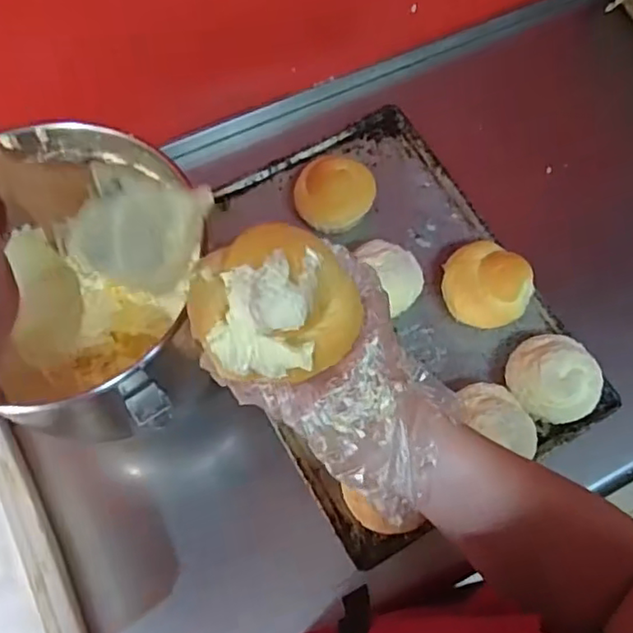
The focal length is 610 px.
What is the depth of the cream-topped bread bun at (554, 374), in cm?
62.0
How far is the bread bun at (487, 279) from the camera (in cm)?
66.0
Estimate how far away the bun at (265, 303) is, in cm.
34.1
